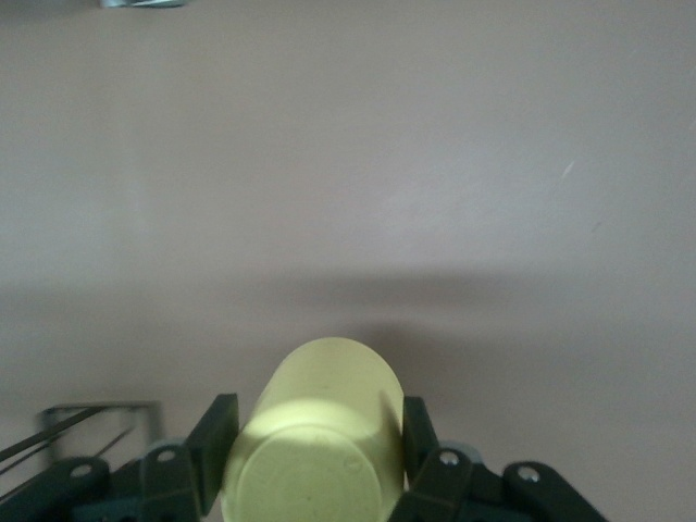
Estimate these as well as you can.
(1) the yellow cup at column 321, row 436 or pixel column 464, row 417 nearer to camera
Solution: The yellow cup at column 321, row 436 is closest.
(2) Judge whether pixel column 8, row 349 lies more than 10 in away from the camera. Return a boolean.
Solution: True
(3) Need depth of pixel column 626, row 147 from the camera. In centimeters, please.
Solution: Maybe 31.7 cm.
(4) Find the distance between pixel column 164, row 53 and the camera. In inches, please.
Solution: 15.3 in from the camera.
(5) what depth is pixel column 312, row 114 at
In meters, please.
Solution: Roughly 0.365 m from the viewpoint.
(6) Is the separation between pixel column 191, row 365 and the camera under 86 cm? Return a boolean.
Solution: True
